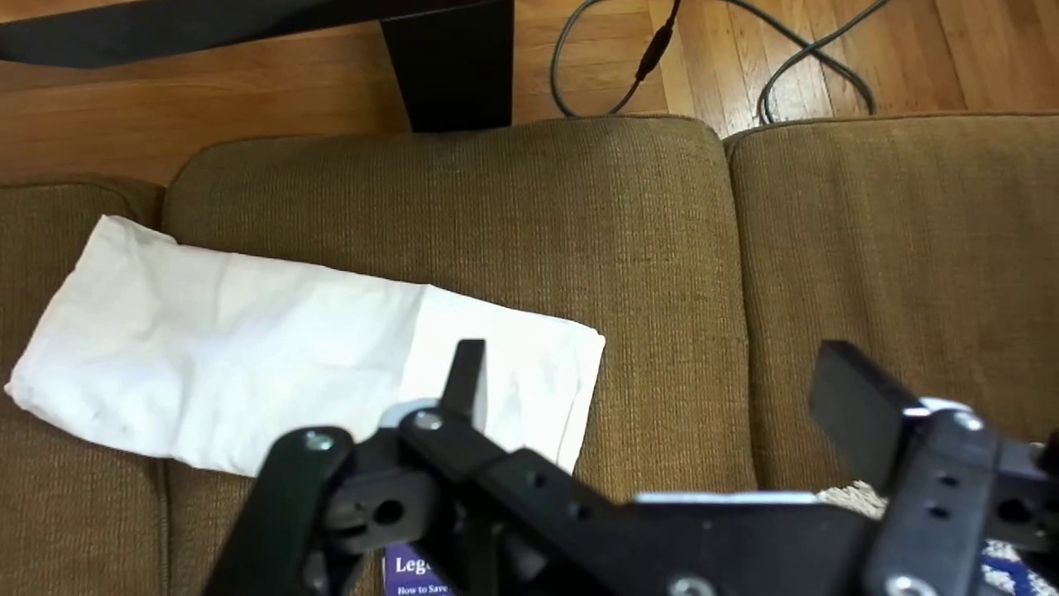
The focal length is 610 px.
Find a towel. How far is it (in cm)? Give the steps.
Location: (272, 347)
Edges: (41, 317), (584, 435)
Size in the image = sqrt((584 - 41)^2 + (435 - 317)^2) = 556 px
Physical size ≈ 45.9 cm
Depth = focal length * physical size / size in the image = 610 * 45.9 / 556 = 50.4 cm
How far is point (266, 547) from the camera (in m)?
0.084
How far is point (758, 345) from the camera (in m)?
0.559
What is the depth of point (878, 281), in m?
0.564
